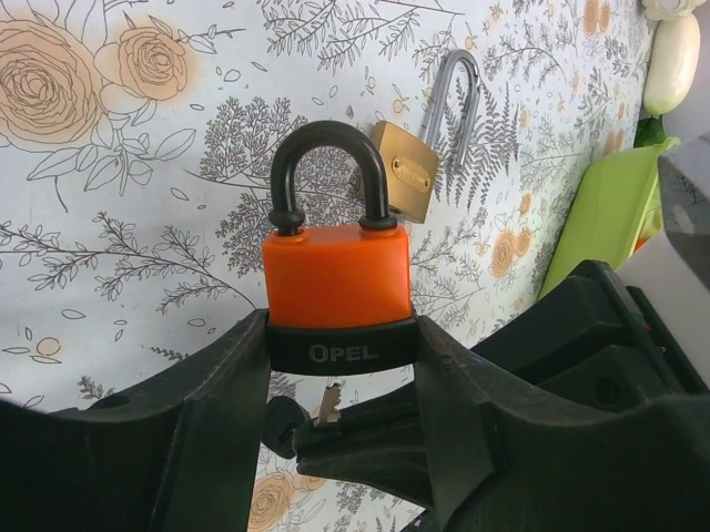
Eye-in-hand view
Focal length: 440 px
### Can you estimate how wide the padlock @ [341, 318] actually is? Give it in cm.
about 4.0cm

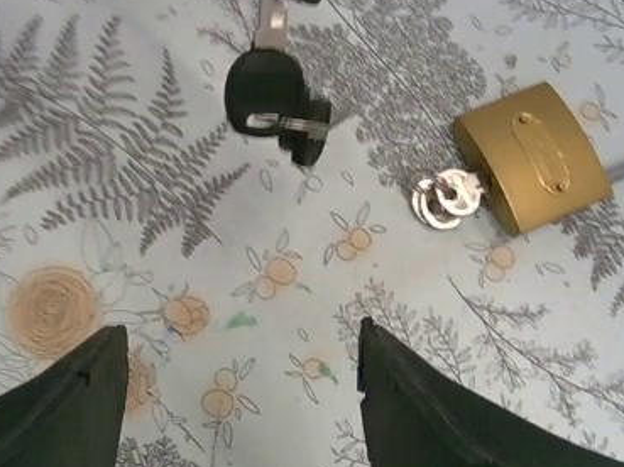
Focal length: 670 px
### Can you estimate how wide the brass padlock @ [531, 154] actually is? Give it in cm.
about 4.6cm

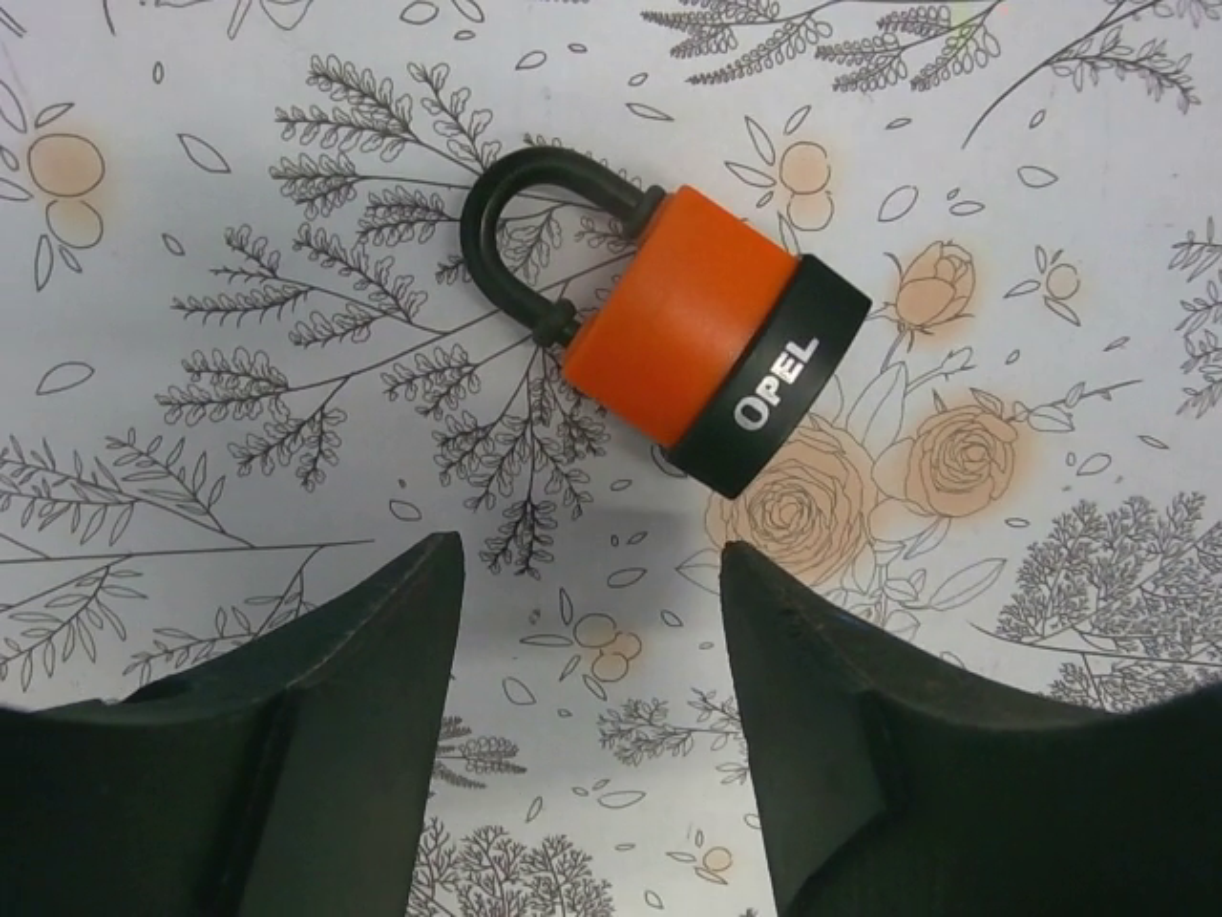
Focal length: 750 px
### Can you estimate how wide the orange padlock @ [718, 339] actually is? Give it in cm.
about 4.1cm

